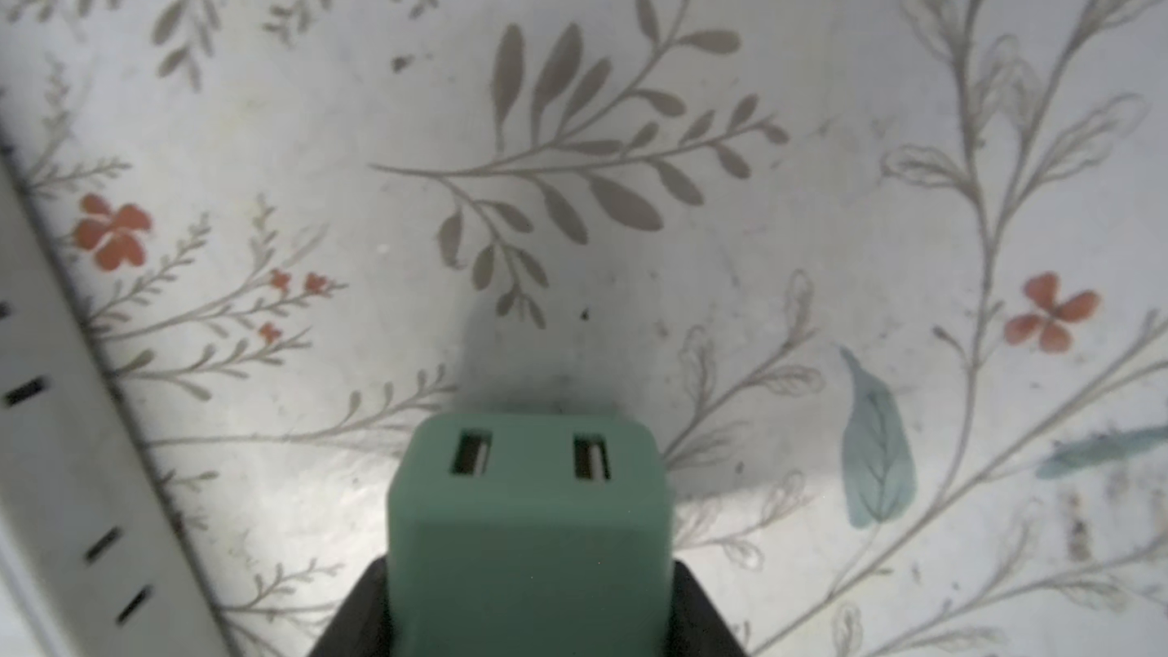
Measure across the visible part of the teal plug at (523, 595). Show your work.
Actual span ~ 3.9 cm
Endpoints: (388, 594), (670, 598)
Span in the image = sqrt((670 - 388)**2 + (598 - 594)**2) = 282 px
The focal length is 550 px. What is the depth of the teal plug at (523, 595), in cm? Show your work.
Depth = focal length * actual span / span in the image = 550 * 3.9 / 282 = 7.6 cm
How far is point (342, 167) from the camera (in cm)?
9.6
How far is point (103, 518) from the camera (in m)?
0.101
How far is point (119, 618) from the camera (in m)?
0.100
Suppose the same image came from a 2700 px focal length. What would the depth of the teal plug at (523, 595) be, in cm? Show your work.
Depth = focal length * actual span / span in the image = 2700 * 3.9 / 282 = 37.3 cm
